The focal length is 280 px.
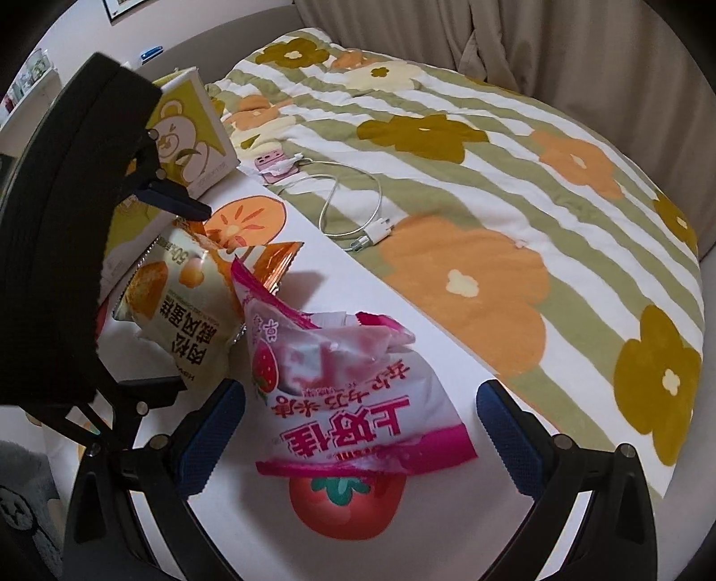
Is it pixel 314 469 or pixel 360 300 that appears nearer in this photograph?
pixel 314 469

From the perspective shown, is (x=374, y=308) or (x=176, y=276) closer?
(x=176, y=276)

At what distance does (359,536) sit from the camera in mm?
99

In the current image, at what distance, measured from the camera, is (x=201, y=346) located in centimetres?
11.6

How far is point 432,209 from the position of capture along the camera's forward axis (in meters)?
0.407

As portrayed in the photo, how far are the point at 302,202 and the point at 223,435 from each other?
432 millimetres

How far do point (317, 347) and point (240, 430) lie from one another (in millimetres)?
79

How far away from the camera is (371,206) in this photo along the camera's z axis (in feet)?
1.387

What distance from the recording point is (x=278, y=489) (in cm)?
11.3

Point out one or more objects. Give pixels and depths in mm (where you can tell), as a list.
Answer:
- pink strawberry snack packet [354,402]: 100 mm
- flowered quilt [470,148]: 480 mm
- pink phone [279,177]: 516 mm
- yellow-green bear-print snack box [188,130]: 167 mm
- white charger cable [378,231]

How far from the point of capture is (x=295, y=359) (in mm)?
94

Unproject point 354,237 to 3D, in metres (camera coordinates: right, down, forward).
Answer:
(-0.006, -0.101, 0.411)

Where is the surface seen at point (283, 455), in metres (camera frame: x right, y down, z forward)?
(-0.032, 0.066, 0.102)

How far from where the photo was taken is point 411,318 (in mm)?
147

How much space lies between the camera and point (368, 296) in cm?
15.6

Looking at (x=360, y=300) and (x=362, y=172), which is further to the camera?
(x=362, y=172)

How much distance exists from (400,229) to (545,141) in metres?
0.504

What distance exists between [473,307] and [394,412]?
10.87 inches
